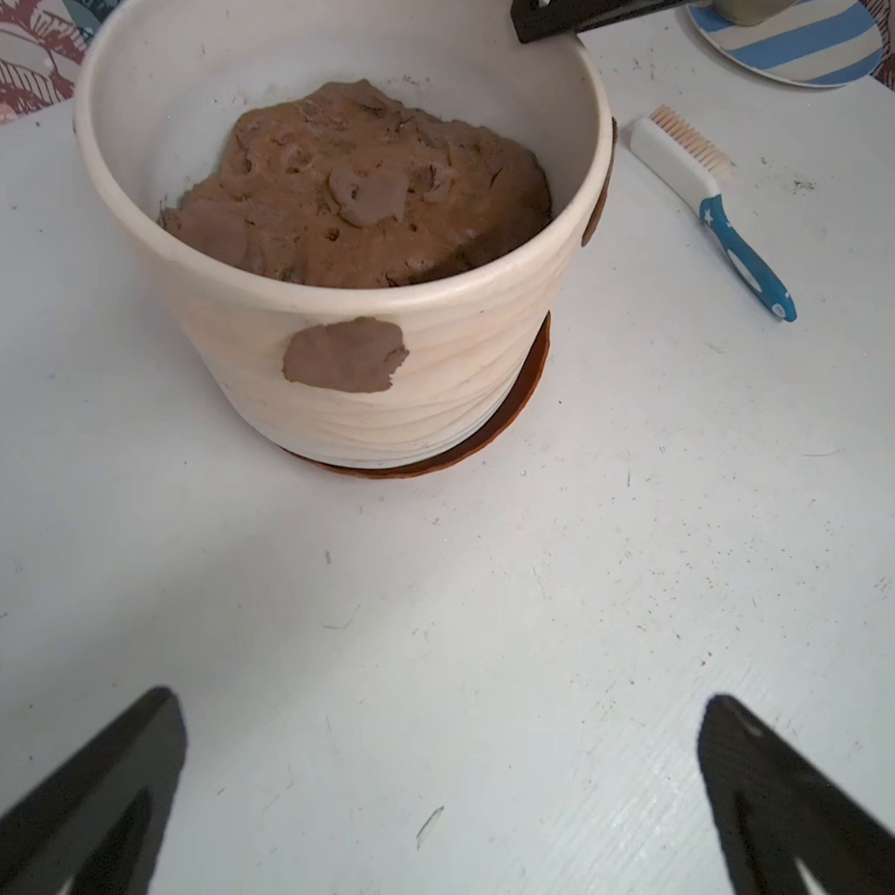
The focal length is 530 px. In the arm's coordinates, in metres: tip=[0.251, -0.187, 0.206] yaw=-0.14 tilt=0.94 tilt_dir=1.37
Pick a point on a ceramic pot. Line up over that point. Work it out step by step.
Ceramic pot: pixel (436, 389)
Spot straight below the gripper: (415, 705)
Gap right in the picture ~ 0.003 m
Gap up in the picture ~ 0.106 m
Picture right, in the arm's axes = (cos(yaw), sin(yaw)) = (cos(-0.14), sin(-0.14)) = (0.990, -0.140)
Picture up, in the arm's axes = (-sin(yaw), cos(yaw)) = (0.140, 0.990)
Move = gap right * picture right + gap up * picture up = 0.003 * (0.990, -0.140) + 0.106 * (0.140, 0.990) = (0.018, 0.105) m
New position = tip + move = (0.251, -0.187) + (0.018, 0.105) = (0.269, -0.082) m
Length of the move = sqrt(0.018**2 + 0.105**2) = 0.107 m
Lined up before the move (within 0.02 m)? 0.107 >= 0.02, so no
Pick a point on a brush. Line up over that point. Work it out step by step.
Brush: pixel (728, 235)
Spot straight below the gripper: (415, 705)
Gap right in the picture ~ 0.230 m
Gap up in the picture ~ 0.297 m
Picture right, in the arm's axes = (cos(yaw), sin(yaw)) = (cos(-0.14), sin(-0.14)) = (0.990, -0.140)
Picture up, in the arm's axes = (-sin(yaw), cos(yaw)) = (0.140, 0.990)
Move = gap right * picture right + gap up * picture up = 0.230 * (0.990, -0.140) + 0.297 * (0.140, 0.990) = (0.269, 0.262) m
New position = tip + move = (0.251, -0.187) + (0.269, 0.262) = (0.520, 0.075) m
Length of the move = sqrt(0.269**2 + 0.262**2) = 0.376 m
Lined up before the move (within 0.02 m)? 0.376 >= 0.02, so no
